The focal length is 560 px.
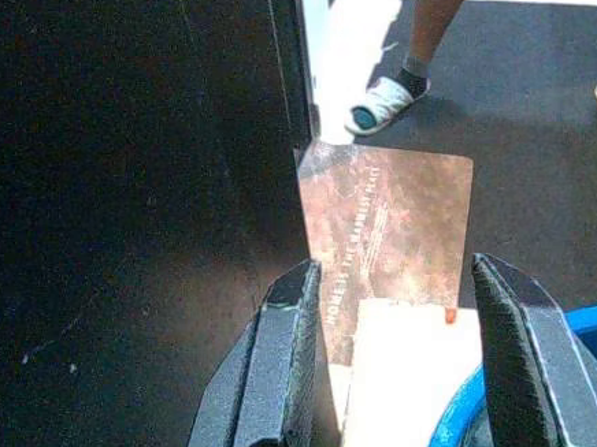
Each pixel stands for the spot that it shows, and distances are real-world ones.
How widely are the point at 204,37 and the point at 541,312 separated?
0.661 ft

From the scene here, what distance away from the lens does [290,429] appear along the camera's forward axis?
0.244 feet

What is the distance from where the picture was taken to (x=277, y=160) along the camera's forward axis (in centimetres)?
37.4

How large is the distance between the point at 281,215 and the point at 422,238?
27.56 inches

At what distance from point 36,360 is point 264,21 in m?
0.23

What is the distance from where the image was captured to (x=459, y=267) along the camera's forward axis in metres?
0.99

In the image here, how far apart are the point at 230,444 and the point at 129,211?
0.13 m

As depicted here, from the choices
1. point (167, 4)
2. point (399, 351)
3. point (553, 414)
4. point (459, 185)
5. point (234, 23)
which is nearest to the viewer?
point (553, 414)

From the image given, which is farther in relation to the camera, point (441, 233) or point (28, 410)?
point (441, 233)

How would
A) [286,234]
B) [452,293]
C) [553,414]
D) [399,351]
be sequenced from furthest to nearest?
[452,293]
[399,351]
[286,234]
[553,414]

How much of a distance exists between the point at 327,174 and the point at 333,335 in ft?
1.29

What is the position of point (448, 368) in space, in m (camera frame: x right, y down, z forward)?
(0.182, 0.176, 0.673)

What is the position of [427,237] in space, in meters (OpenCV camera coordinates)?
(0.245, 0.026, 1.049)

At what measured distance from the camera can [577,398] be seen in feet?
0.23

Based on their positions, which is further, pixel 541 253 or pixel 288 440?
pixel 541 253

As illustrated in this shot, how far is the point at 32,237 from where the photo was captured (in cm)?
14.5

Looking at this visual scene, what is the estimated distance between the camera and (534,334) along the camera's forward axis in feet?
0.26

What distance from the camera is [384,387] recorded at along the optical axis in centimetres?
66.7

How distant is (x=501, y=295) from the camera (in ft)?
0.30

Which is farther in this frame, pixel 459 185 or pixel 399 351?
pixel 459 185

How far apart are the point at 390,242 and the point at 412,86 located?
437 millimetres

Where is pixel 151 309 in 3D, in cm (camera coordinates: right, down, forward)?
(-5.5, 3.2, 21.4)

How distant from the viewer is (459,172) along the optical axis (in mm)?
1159
